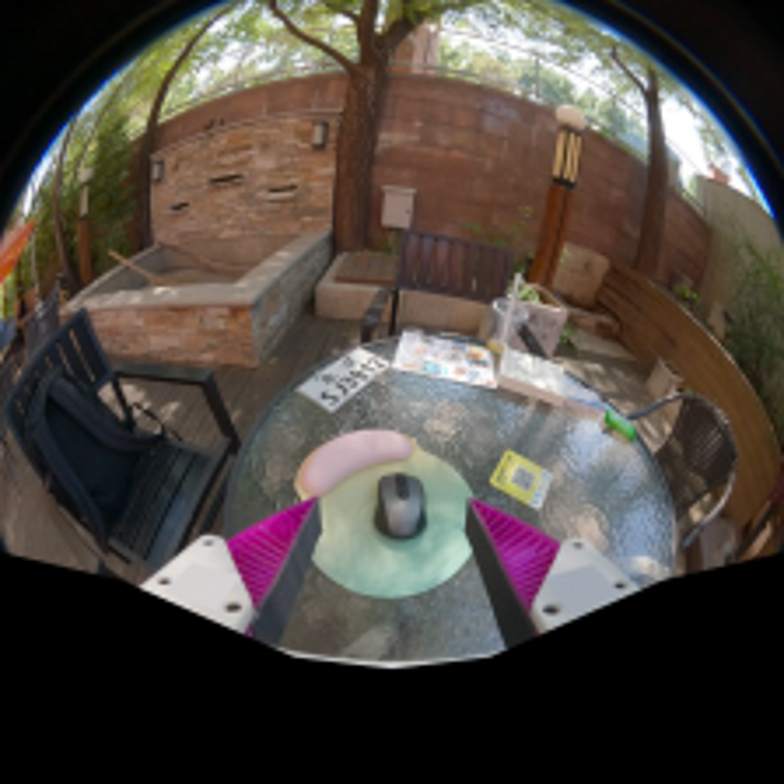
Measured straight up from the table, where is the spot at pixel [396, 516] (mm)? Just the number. 30
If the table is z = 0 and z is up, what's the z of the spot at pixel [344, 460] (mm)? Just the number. 20
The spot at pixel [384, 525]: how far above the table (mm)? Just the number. 18
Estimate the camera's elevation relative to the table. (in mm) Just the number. 350
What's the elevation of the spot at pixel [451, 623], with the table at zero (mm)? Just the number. 0
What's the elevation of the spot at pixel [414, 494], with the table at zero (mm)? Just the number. 33
